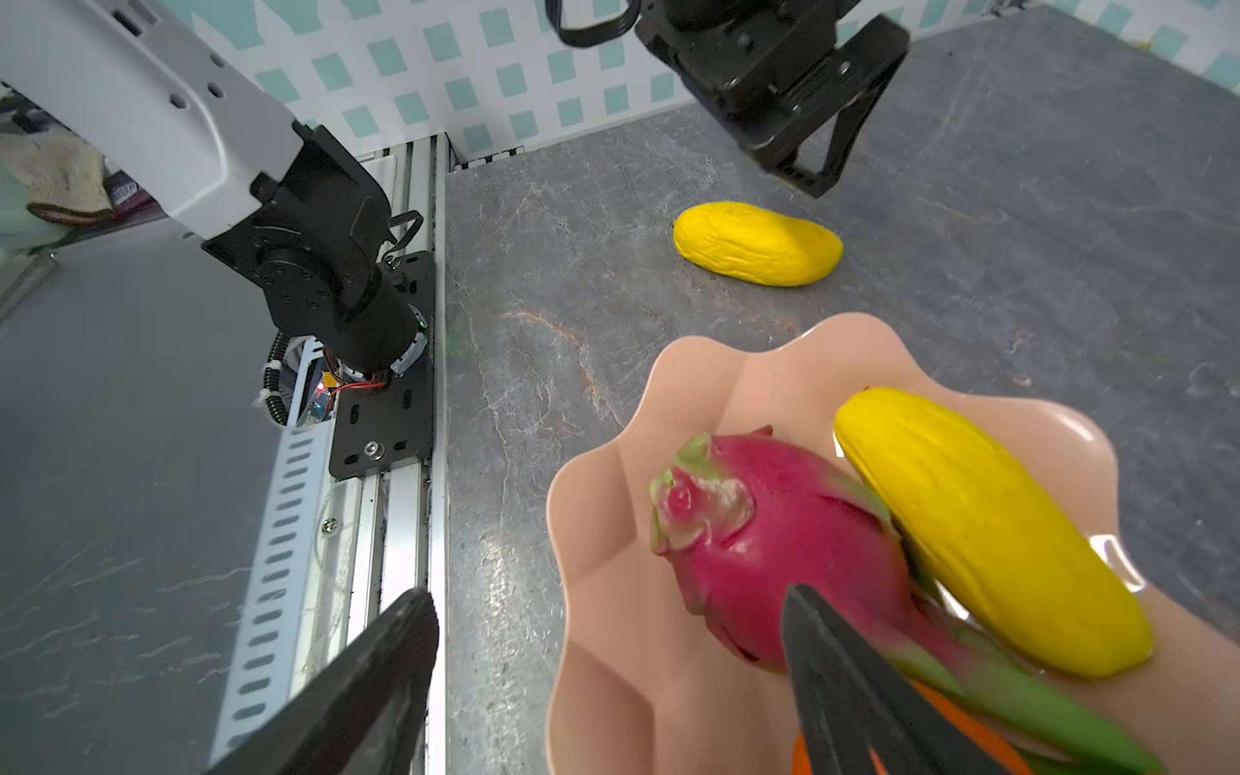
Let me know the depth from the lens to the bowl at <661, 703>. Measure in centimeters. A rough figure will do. about 19 cm
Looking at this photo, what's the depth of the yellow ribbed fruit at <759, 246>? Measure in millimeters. about 310 mm
